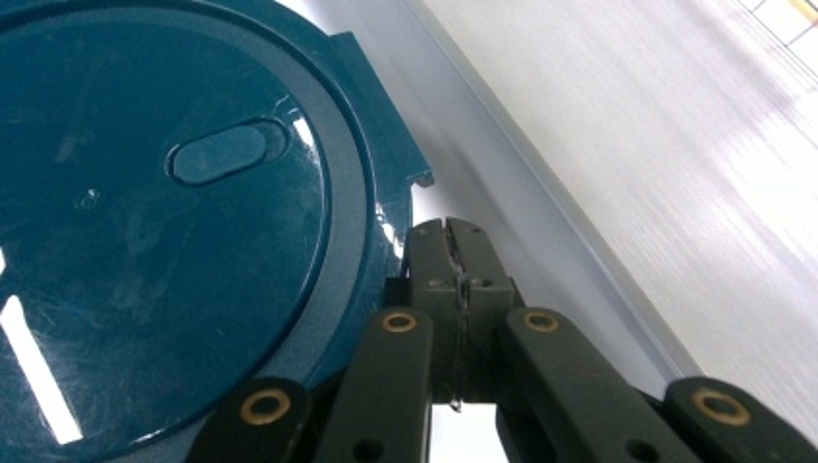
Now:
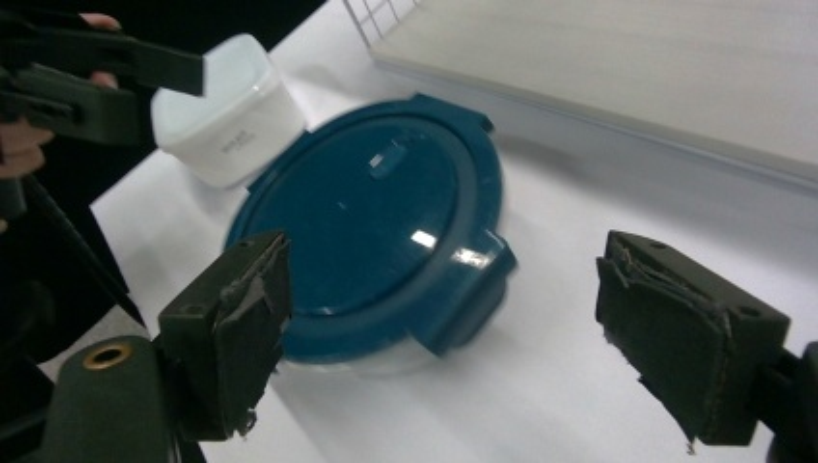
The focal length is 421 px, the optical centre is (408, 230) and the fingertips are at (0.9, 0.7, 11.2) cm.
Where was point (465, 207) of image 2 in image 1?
[310, 333]
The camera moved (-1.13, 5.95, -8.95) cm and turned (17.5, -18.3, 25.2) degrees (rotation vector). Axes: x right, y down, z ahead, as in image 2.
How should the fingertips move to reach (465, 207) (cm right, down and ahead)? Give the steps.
Same point in image 1: (310, 333)
Lens distortion: small
Corrected for the turn = (310, 333) rotated by (-17.5, 18.3, -25.2) degrees = (530, 488)
Shift in y = 488 - 207 = 281 px
Pixels from centre = 488 - 230 = 258 px
Depth = (focal length * move down - pixels from centre * move ahead) / shift = (421 * 5.95 - 258 * (-8.95)) / 281 = (2504.95 - (-2309.1)) / 281 = 4814.05 / 281 = 17.1 cm
Right of the camera = (x - centre x) * depth / focal length = (465 - 408) * 17.1 / 421 = 2.3 cm
Down from the camera = (y - centre y) * depth / focal length = (207 - 230) * 17.1 / 421 = -0.9 cm
From the fingertips = (right, down, depth) - fingertips = (2.3, -0.9, 17.1) - (0.9, 0.7, 11.2) = (1.4, -1.6, 5.9) cm
If I closed now, would that point be between the fingertips? no
